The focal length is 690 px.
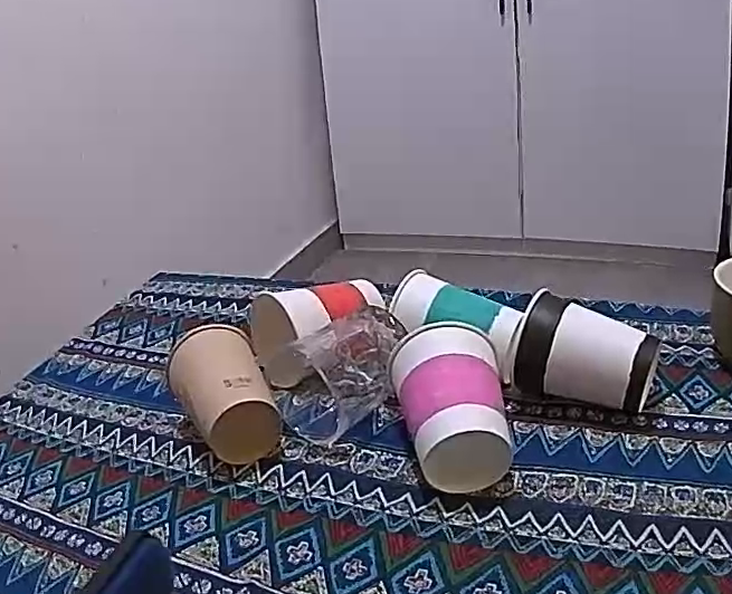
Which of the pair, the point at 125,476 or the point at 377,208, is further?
the point at 377,208

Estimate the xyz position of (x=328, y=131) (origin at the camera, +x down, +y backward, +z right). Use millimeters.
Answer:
(-447, -1817, -107)

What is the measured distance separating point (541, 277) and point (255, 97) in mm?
795

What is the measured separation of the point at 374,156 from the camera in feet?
5.800

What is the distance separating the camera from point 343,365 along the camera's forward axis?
0.465 metres

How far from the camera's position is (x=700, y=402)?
44.3 cm

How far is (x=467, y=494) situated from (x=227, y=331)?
0.209 m

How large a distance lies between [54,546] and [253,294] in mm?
358

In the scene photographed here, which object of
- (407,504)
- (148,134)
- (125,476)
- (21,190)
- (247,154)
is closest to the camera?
(407,504)

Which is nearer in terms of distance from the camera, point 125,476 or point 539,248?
point 125,476

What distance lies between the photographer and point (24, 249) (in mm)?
931

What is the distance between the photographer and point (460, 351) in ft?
1.391

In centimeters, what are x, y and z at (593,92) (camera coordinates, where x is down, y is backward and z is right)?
(-48.7, -149.1, 51.9)

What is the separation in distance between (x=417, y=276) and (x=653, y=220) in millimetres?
1257

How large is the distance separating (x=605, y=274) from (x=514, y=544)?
136.4 centimetres

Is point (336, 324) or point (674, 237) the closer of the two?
point (336, 324)

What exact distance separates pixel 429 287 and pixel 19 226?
0.705 m

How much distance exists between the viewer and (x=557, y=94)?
1524 millimetres

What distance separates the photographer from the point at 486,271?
1.690 metres

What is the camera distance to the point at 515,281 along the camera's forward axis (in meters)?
1.612

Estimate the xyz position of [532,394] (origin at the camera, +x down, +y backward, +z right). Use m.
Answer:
(0.068, -0.469, 0.117)

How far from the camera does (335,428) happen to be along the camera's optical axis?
46.1 cm

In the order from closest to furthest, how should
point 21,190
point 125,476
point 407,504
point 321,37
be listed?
point 407,504, point 125,476, point 21,190, point 321,37
